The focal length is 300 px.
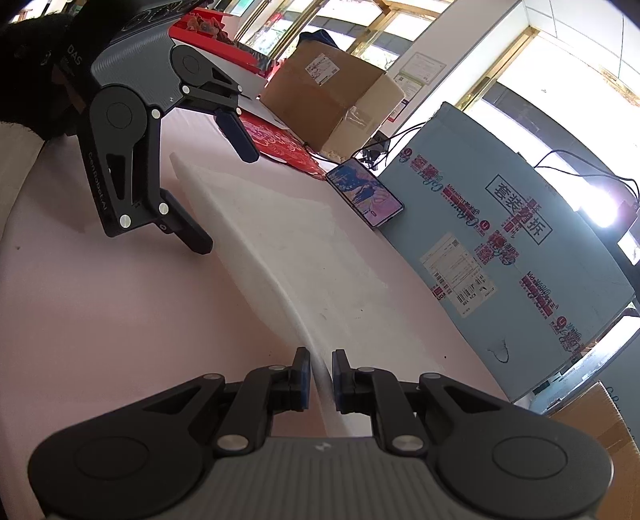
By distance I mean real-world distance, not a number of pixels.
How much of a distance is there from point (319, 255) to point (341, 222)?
15.2 cm

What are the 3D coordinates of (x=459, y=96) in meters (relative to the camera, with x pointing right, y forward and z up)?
(1.094, 1.850, 1.497)

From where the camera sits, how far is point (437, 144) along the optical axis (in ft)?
1.546

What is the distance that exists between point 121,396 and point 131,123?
0.142 metres

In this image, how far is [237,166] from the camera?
1.151 feet

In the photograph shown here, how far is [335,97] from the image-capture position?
2.157 feet

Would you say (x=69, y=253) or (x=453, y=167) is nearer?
(x=69, y=253)

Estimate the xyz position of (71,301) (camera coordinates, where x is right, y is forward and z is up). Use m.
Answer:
(-0.127, 0.112, -0.009)

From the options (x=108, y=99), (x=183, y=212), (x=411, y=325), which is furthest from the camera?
(x=411, y=325)

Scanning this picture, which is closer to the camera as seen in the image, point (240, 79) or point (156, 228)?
point (156, 228)

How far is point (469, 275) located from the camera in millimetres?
448

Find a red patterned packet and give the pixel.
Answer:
(280,148)

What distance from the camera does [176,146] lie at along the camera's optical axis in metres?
0.288

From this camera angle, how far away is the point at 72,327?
10.5cm

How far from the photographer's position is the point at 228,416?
0.216 feet

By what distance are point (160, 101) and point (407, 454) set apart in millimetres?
210

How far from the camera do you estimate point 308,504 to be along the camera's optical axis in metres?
0.039

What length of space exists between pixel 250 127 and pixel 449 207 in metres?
0.393
